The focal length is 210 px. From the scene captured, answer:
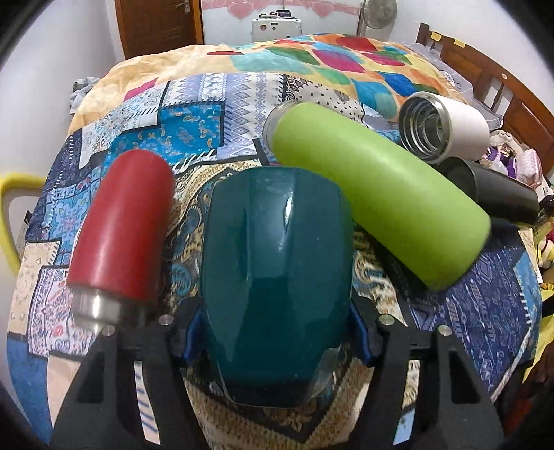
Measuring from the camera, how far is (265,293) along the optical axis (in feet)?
0.212

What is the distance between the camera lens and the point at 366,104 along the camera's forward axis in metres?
0.440

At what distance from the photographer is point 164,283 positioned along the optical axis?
4.97 inches

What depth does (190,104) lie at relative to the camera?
11.93 inches

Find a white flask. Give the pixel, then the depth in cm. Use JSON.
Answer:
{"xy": [443, 126], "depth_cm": 14.5}

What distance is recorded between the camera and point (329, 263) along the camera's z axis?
2.85 inches

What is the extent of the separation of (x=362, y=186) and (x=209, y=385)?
0.144 metres

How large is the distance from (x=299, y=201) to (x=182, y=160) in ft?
0.571

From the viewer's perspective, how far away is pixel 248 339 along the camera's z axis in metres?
0.064

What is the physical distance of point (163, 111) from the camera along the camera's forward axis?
0.295 m

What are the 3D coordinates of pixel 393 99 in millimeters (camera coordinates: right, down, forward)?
(328, -350, 462)

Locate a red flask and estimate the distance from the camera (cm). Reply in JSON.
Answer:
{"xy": [121, 232], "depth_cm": 9.3}

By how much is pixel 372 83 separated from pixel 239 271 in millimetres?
642

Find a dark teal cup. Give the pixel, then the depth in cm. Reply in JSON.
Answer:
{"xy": [277, 273], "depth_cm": 6.5}

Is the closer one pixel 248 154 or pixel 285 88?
pixel 248 154

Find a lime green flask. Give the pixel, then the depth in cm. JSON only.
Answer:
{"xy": [377, 204], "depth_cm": 11.4}

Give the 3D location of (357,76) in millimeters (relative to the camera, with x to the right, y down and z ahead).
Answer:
(224, -415, 468)

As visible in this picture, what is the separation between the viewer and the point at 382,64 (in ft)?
1.835

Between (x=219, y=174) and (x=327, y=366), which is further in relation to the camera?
(x=219, y=174)

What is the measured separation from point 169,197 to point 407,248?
0.528ft

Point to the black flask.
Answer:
(499, 197)

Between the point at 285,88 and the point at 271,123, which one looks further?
the point at 285,88
